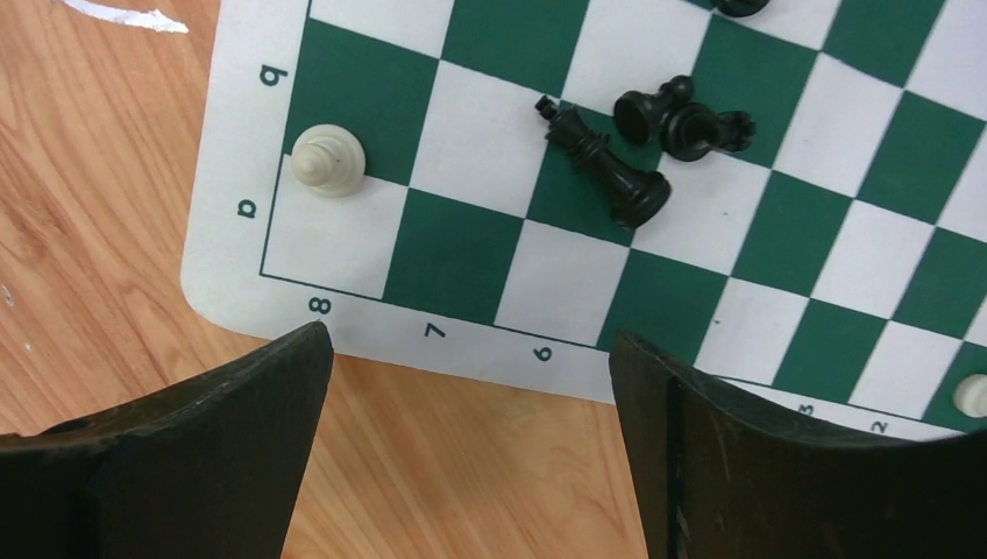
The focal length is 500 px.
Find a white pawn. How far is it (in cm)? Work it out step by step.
Pixel: (327, 151)
Opposite edges: (296, 143), (362, 176)
Size in pixels = √((362 − 296)² + (176 − 143)²) = 74 px
True size ≈ 1.9 cm
Depth = focal length × true size ÷ size in pixels = 500 × 1.9 ÷ 74 = 12.8 cm
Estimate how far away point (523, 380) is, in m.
0.17
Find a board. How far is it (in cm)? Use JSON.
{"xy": [800, 276], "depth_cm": 17.7}
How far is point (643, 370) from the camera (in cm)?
11.4
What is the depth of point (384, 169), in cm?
14.6
